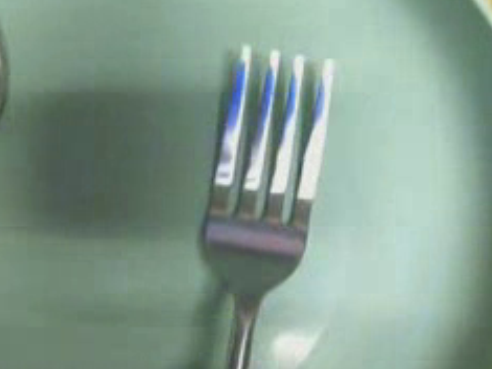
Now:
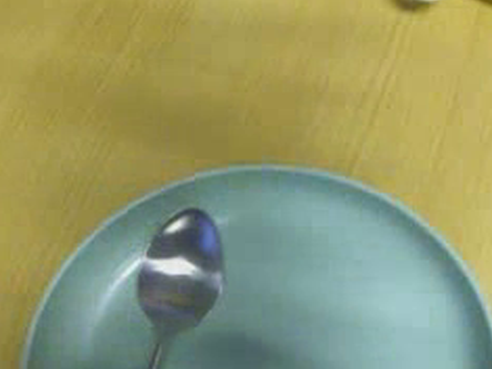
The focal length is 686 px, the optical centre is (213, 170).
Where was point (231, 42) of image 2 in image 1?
out of view
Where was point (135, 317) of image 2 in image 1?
out of view
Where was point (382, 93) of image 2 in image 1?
out of view
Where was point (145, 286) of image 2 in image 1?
out of view
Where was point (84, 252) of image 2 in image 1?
out of view
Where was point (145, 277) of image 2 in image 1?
out of view
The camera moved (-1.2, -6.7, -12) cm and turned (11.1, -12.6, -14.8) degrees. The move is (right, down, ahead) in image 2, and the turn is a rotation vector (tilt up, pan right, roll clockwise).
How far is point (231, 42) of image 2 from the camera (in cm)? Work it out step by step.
Match in image 1: out of view, so can't triangulate
Depth by eye ≈ 37.5 cm
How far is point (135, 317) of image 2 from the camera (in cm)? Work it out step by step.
Match in image 1: out of view, so can't triangulate
Depth by eye ≈ 30.3 cm
